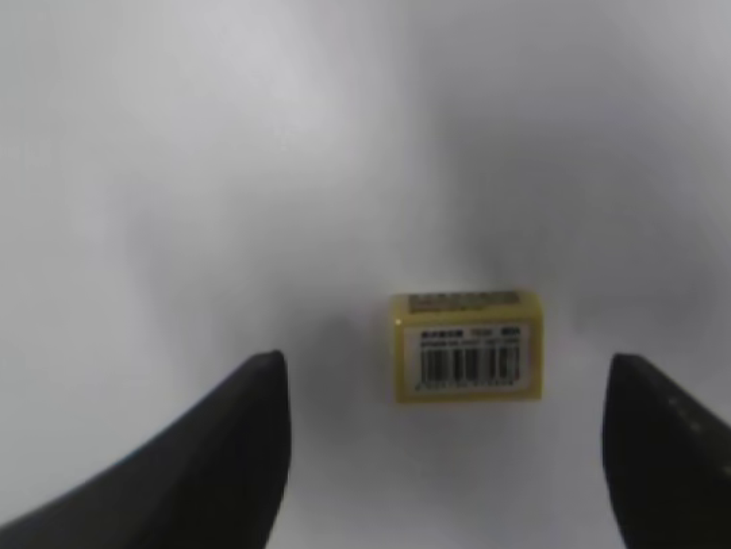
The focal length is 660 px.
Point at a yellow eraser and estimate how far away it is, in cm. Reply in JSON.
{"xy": [465, 346], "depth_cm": 13.9}
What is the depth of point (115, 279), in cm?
14.3
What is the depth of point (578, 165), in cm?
14.3
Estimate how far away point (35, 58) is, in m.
0.13
